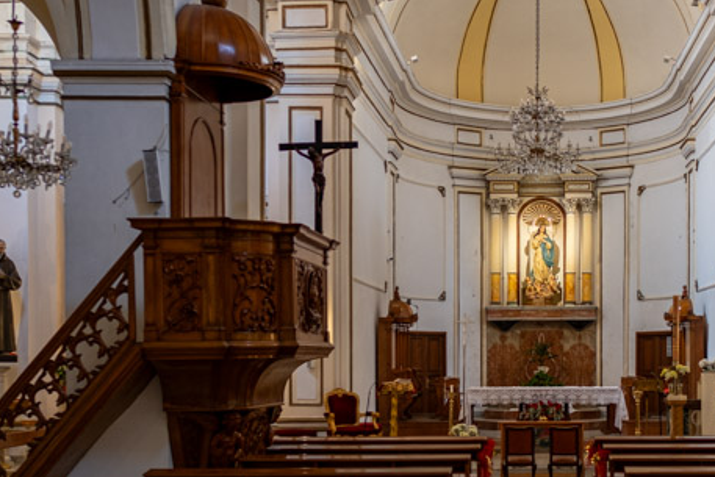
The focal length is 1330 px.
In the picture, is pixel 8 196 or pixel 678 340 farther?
pixel 678 340

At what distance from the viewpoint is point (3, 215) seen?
1640cm

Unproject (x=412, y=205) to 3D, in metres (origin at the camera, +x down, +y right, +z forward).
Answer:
(-0.58, 0.97, 23.52)

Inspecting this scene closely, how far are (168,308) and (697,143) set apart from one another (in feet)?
47.9

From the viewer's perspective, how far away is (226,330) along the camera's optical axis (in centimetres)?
811

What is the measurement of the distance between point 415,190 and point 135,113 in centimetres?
1475

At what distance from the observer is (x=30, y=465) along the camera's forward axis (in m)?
7.86

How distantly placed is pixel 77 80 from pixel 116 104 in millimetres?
313

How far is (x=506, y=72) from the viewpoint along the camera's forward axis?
2517cm

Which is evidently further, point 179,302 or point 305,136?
point 305,136

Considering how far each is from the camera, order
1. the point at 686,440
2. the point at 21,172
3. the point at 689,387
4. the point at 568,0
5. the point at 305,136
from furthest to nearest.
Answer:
the point at 568,0 → the point at 689,387 → the point at 305,136 → the point at 686,440 → the point at 21,172

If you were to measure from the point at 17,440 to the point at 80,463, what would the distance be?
0.45 m

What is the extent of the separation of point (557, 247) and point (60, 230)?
11.1 m

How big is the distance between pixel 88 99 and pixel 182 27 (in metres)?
0.80

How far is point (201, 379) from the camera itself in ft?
27.6

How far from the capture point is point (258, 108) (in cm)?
1112

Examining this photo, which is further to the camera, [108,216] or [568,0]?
[568,0]

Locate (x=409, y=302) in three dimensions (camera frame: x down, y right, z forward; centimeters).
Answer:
(108, 88, 2258)

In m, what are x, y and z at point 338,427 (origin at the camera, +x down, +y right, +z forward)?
(2.06, -0.19, 14.83)

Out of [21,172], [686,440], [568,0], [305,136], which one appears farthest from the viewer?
[568,0]

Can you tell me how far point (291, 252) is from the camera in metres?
8.44

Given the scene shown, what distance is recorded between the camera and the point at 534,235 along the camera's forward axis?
24.9m

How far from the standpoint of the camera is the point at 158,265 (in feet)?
26.5
